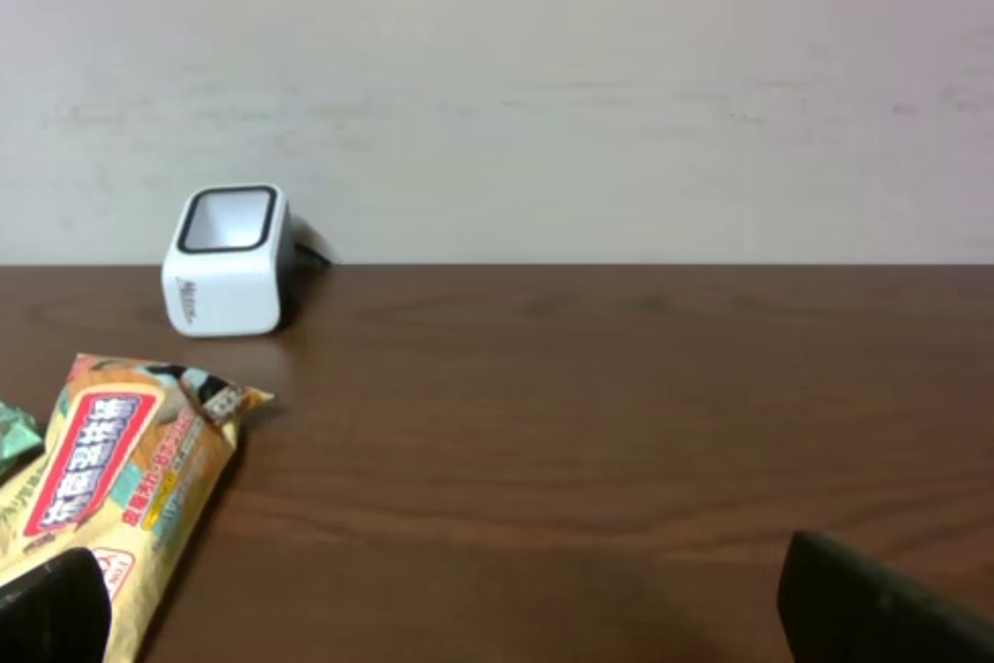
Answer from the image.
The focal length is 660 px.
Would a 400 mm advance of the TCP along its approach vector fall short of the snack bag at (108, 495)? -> No.
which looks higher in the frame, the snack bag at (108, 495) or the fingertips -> The snack bag at (108, 495).
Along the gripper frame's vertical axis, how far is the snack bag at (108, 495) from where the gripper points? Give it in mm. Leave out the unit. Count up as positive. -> -110
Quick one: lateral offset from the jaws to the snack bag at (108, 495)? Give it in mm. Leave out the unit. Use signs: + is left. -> 149
